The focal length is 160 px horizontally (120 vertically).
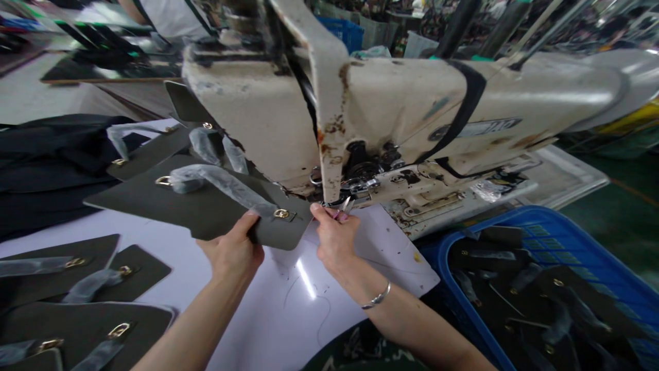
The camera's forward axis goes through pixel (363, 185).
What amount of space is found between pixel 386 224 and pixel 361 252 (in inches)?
4.15

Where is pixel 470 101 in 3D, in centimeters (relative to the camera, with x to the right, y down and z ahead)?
(7.9, -8.2, 11.9)

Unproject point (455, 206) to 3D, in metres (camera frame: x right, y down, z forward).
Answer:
(0.279, 0.084, 0.491)

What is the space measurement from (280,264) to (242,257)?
0.169 metres

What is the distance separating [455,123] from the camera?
0.437ft

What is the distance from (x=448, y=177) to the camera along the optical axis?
0.338m

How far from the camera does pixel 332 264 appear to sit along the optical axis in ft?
0.725

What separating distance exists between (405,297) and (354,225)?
0.151 meters

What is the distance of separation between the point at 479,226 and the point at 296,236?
45.9 centimetres

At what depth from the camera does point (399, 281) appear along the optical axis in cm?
35.0

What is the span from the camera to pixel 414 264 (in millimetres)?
372

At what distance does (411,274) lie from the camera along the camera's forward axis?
36.2 cm

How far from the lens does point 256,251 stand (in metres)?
0.235

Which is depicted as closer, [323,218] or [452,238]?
[323,218]

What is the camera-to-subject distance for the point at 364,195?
0.311 meters

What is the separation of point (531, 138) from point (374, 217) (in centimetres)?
35.0

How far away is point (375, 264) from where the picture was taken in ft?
1.203

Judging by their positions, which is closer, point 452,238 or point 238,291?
point 238,291

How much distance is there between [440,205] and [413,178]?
198 mm

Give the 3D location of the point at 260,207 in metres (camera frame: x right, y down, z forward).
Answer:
(-0.153, 0.043, 0.238)
